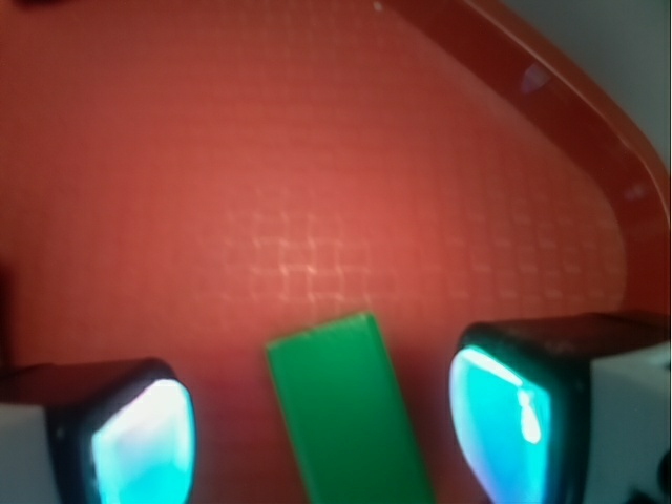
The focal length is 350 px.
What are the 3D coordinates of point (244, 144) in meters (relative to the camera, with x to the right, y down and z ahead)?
(-0.025, -0.038, 0.116)

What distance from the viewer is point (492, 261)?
0.377 ft

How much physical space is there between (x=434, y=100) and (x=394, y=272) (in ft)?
0.219

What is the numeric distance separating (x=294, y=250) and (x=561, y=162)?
0.106 metres

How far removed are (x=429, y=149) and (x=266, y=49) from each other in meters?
0.070

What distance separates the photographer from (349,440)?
0.298 ft

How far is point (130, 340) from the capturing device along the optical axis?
0.100 meters

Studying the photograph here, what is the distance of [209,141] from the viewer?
11.5cm

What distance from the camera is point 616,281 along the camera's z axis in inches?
4.64

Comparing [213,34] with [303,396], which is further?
[213,34]

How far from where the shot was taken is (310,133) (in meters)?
0.118

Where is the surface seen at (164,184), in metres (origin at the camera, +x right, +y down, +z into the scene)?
(-0.050, -0.024, 0.110)

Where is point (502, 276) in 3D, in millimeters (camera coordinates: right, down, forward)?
(61, 7, 114)

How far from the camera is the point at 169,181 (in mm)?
111

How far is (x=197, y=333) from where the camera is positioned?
0.103 meters

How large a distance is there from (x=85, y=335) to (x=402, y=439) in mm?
96

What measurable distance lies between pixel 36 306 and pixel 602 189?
201 millimetres

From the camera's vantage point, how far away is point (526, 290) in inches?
4.48

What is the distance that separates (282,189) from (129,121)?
57 millimetres
